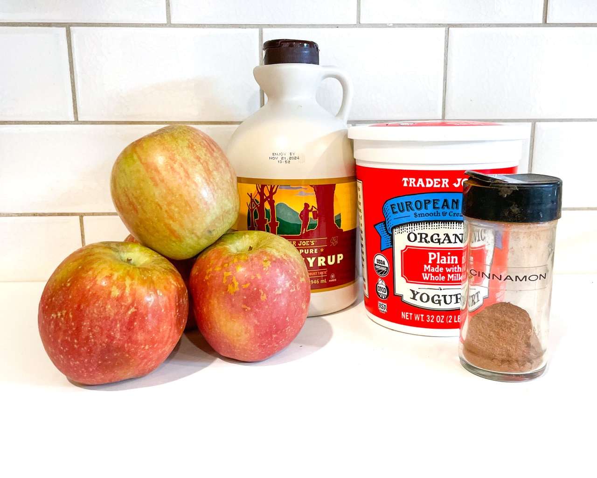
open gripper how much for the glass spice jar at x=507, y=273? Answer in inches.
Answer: 2.0 inches
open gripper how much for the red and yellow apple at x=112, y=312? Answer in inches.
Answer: 3.2 inches
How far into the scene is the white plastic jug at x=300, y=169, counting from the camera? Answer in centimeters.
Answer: 52.5 centimeters
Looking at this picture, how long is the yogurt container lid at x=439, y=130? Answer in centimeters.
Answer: 11.1 centimeters
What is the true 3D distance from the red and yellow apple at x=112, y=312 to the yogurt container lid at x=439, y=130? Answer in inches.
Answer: 8.8 inches
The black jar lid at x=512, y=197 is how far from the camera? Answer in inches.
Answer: 16.7 inches
